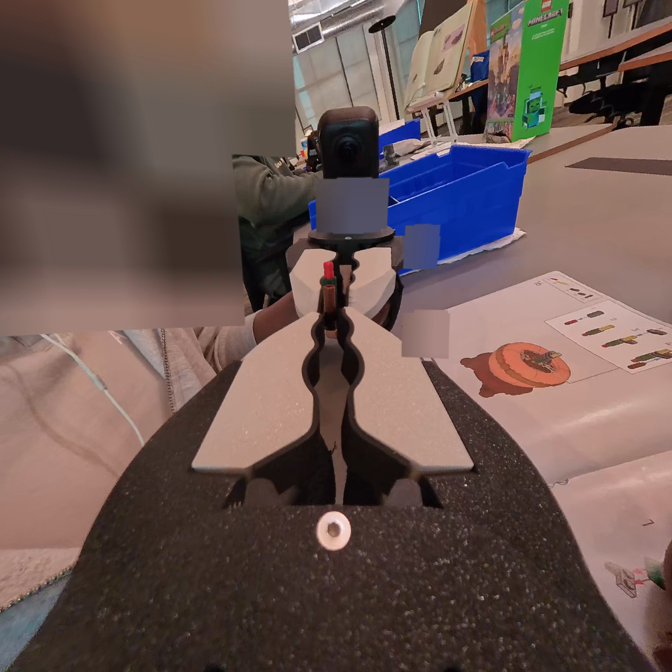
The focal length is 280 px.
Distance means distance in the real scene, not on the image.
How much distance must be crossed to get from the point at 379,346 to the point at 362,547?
0.209ft

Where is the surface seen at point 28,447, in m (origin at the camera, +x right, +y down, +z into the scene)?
(-0.175, 0.063, 0.160)

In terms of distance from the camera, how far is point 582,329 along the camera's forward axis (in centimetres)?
24.1

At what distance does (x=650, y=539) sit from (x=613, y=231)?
1.140ft

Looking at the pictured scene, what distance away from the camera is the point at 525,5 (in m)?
0.602

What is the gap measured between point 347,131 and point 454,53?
0.954m

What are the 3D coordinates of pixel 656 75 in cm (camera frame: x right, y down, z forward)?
(159.7, -129.9, 140.4)

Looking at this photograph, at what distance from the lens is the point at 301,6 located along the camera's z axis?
4.648 m

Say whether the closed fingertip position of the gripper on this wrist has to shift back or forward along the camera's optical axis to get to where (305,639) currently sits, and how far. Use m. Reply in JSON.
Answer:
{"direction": "back", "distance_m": 0.105}

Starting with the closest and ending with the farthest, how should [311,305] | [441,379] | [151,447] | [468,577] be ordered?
1. [468,577]
2. [151,447]
3. [441,379]
4. [311,305]

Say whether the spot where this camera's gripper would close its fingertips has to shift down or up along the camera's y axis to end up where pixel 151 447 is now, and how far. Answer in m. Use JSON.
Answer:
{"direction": "down", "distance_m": 0.037}

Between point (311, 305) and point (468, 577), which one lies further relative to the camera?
point (311, 305)

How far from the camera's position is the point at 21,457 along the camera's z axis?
0.156 meters

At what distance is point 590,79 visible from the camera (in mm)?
1641

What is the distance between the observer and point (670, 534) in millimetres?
134

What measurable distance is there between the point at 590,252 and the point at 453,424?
0.373 m

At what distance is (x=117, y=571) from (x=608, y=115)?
2.573 m

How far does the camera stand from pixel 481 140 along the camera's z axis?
3.066 feet

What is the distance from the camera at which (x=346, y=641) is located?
0.038m

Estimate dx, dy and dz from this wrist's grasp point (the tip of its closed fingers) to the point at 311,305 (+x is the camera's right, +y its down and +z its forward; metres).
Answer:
(-0.012, -0.006, 0.010)

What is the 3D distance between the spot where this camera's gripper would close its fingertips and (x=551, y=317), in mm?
235

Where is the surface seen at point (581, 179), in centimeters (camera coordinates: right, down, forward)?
(41.3, -26.3, 47.3)

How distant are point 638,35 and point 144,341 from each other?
2.648m

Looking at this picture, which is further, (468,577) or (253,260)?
(253,260)

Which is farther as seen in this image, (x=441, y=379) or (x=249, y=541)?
(x=441, y=379)

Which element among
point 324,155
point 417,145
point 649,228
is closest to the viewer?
point 324,155

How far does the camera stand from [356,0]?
4.693 meters
